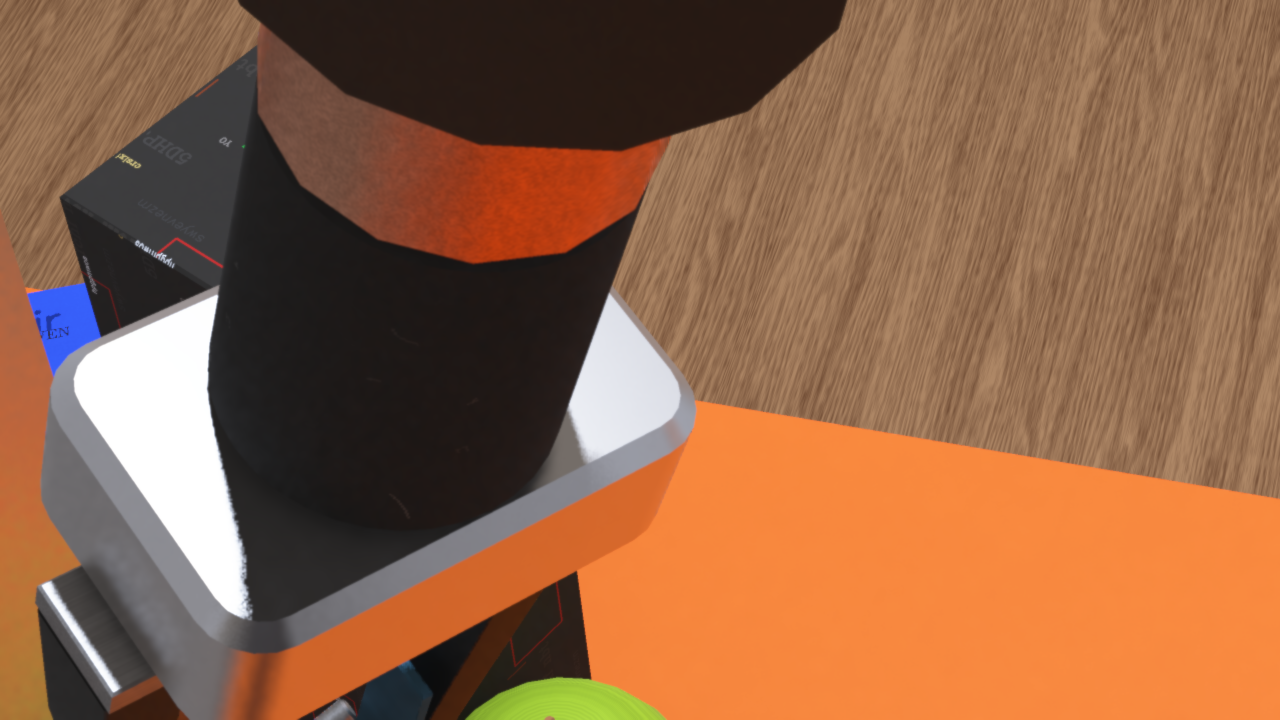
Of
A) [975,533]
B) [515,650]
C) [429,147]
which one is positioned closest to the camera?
[429,147]

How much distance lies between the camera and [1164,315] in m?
2.07

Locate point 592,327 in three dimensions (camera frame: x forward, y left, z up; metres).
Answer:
(0.399, 0.006, 0.004)

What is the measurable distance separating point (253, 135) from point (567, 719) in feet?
1.13

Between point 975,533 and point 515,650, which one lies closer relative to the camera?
point 515,650

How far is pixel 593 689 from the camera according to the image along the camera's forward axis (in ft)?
2.33

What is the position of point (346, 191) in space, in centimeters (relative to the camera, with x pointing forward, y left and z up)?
(35.8, 3.5, 2.0)

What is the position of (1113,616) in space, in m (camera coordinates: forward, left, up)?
(0.787, -0.124, -0.067)

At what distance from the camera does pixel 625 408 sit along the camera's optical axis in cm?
43.8

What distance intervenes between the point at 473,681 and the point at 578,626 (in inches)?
9.00

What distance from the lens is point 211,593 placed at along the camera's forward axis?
0.41m

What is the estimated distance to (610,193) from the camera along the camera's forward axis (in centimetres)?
36.2

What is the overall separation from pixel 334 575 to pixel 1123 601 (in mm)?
416

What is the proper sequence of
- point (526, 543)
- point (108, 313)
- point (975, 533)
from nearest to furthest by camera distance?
point (526, 543)
point (108, 313)
point (975, 533)

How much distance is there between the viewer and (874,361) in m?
2.06

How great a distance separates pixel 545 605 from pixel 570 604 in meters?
0.01

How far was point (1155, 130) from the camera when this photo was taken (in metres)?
2.19

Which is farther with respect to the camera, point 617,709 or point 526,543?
point 617,709

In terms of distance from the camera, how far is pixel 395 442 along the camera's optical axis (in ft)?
1.30

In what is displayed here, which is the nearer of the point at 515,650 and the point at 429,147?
the point at 429,147

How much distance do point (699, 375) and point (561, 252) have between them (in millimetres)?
1698

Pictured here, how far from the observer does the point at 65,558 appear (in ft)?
1.78

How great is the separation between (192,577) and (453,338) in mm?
58
